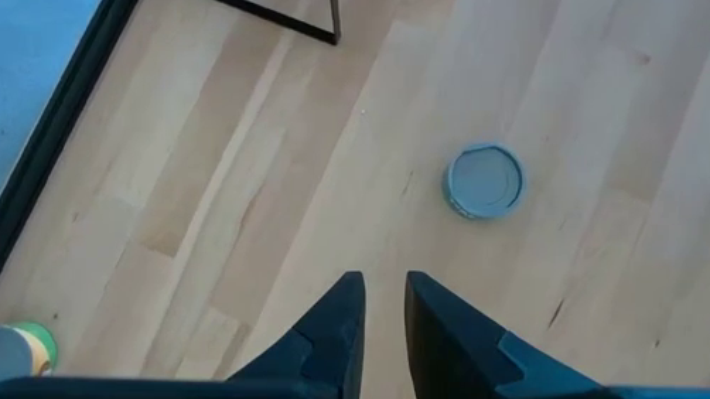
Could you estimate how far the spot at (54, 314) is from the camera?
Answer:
406 millimetres
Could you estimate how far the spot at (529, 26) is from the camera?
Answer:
443 millimetres
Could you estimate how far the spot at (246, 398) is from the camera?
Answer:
34 millimetres
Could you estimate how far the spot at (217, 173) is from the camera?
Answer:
424 millimetres
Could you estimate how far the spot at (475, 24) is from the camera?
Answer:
443 millimetres
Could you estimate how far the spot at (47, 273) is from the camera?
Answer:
411 millimetres
